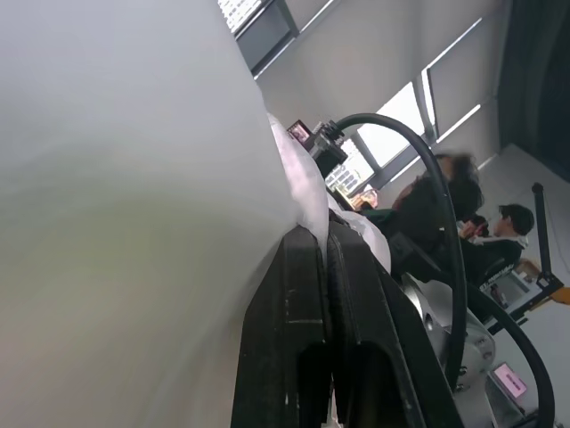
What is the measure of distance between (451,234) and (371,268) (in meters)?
0.12

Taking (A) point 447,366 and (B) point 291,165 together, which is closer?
(B) point 291,165

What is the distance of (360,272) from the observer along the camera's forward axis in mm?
72

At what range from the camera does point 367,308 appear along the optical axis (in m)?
0.06

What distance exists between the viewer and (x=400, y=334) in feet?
0.20

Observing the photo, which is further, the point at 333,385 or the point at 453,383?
the point at 453,383

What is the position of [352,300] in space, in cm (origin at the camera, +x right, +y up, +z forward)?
(1.3, -1.6, 6.5)

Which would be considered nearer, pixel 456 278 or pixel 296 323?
pixel 296 323

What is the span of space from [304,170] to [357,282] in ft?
0.12

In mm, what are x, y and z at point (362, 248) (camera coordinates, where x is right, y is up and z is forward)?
(17, -8, 79)

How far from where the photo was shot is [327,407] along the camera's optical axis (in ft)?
0.21

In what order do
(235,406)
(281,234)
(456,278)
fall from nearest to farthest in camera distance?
(235,406)
(281,234)
(456,278)

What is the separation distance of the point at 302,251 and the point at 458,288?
120 mm

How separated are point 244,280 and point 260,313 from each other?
0.060ft

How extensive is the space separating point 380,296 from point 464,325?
5.04 inches

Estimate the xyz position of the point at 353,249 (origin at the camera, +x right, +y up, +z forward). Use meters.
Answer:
(0.015, -0.008, 0.078)

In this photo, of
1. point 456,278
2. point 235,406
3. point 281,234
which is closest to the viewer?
point 235,406

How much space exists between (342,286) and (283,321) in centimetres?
1.4

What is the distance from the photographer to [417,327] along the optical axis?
65 mm

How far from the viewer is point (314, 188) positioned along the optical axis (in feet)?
0.30

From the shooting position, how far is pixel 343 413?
0.212ft

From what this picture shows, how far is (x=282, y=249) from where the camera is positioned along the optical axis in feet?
0.26

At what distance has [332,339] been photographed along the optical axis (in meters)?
0.07
